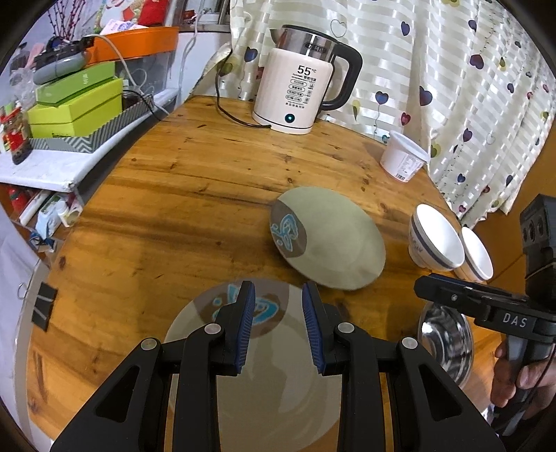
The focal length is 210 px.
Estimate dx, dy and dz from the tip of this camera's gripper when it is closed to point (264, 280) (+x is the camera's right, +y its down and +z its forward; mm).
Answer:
(-10, 5, 46)

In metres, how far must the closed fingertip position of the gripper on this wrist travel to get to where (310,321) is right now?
0.043

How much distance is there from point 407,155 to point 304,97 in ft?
0.821

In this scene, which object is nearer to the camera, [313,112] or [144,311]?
[144,311]

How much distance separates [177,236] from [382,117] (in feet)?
2.302

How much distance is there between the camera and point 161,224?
212 millimetres

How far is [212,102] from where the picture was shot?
46.8 cm

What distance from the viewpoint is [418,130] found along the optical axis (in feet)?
1.769

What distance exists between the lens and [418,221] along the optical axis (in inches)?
9.44

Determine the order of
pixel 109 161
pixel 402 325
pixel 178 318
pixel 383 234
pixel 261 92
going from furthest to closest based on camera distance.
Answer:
pixel 261 92 > pixel 109 161 > pixel 383 234 > pixel 402 325 > pixel 178 318

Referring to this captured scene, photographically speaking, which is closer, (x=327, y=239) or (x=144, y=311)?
(x=144, y=311)

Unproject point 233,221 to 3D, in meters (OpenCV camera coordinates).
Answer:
(-0.049, -0.013, 0.240)

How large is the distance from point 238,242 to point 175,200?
9.8 centimetres

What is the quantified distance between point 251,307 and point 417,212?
0.862 feet

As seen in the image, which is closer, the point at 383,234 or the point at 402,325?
the point at 402,325

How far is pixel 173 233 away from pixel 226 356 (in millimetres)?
174

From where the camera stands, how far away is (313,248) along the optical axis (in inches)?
9.18

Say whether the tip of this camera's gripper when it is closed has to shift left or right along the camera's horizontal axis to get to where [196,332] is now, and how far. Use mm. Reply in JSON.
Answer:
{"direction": "left", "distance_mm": 32}

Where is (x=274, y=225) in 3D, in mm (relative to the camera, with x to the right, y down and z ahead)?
(-3, -8, 225)

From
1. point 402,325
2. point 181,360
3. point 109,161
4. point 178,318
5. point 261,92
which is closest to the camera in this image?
point 181,360

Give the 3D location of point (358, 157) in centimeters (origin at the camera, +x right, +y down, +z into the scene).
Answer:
(19.2, -17.6, 44.9)

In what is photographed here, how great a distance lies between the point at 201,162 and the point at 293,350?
274mm

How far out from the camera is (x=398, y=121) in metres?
0.569

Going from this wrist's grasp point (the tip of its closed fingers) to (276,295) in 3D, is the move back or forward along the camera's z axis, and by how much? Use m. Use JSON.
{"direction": "forward", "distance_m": 0.044}

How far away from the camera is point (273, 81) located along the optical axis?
34.8 centimetres

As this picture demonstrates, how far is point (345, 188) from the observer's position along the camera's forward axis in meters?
0.343

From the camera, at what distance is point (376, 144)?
563mm
